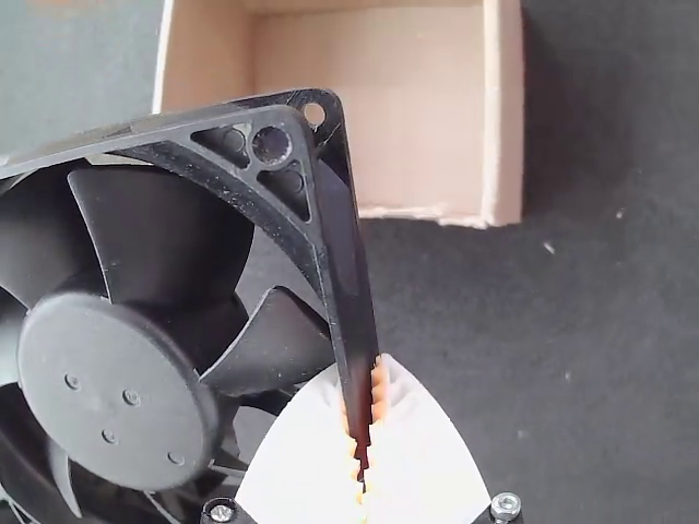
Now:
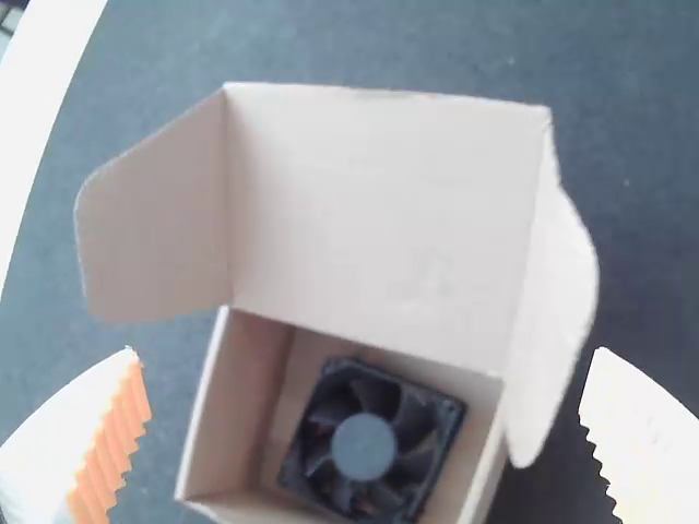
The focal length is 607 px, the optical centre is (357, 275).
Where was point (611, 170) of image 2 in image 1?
out of view
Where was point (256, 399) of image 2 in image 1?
[235, 78]
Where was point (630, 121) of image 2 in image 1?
out of view
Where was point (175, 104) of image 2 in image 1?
out of view
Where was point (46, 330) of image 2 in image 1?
[20, 139]
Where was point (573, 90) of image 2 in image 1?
out of view
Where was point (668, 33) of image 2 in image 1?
out of view
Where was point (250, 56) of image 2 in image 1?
out of view
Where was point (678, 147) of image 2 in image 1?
out of view
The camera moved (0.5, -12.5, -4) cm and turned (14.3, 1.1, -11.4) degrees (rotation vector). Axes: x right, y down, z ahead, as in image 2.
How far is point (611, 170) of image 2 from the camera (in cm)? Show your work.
Match in image 1: out of view, so can't triangulate
Depth ≈ 37.2 cm
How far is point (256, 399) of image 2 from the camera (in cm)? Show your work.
Match in image 1: (235, 78)
Lens distortion: too large to triangulate
Depth ≈ 38.7 cm
